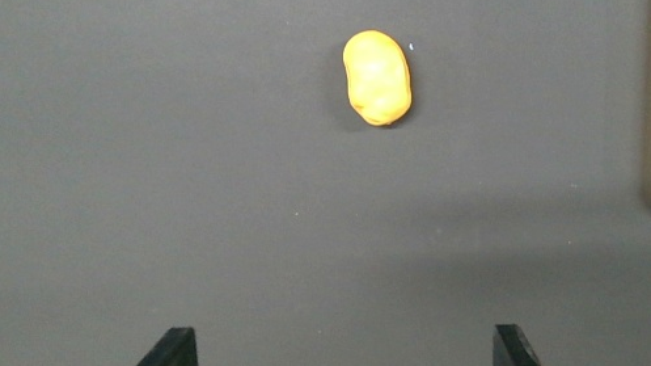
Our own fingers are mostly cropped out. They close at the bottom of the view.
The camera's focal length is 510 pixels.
The along-axis distance from the fingertips to the potato works out to 347 mm.
The lateral offset of the potato from the gripper fingertips is 9 mm to the right.
Aiming the end effector at the potato requires, in the camera image, a move up.
